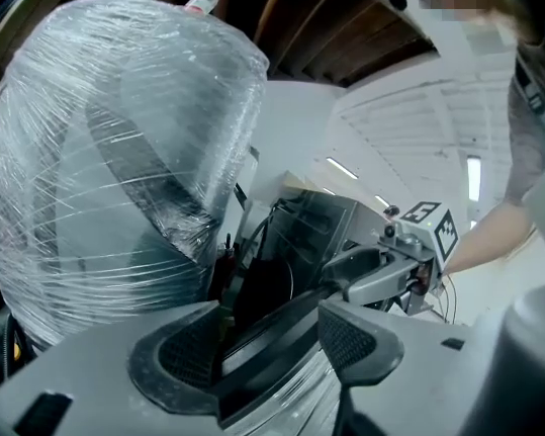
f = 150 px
From the camera, how far is the washing machine @ (319, 224)? (in millimeters) Answer: 440 mm, roughly.
What is the depth value of the spot at pixel (161, 147)? (in millimeters) Answer: The camera is 192 mm from the spot at pixel (161, 147).
The spot at pixel (173, 114) or the spot at pixel (312, 96): which one is nearer the camera? Answer: It's the spot at pixel (173, 114).
